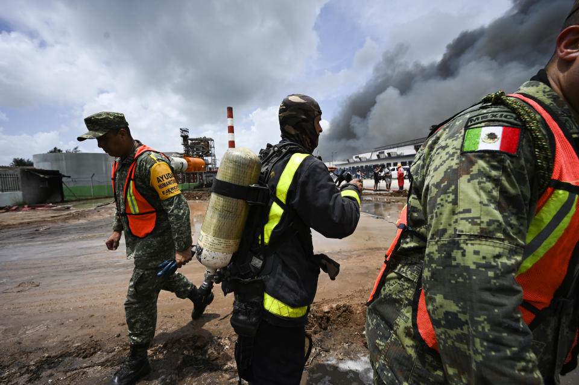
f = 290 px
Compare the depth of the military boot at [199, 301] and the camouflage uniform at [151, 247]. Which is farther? military boot
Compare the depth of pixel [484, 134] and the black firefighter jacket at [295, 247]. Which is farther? black firefighter jacket at [295, 247]
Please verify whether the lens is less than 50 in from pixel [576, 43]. Yes
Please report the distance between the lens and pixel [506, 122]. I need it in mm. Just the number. 737
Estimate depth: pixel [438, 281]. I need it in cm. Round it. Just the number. 75
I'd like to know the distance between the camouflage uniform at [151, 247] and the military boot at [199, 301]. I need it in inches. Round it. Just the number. 27
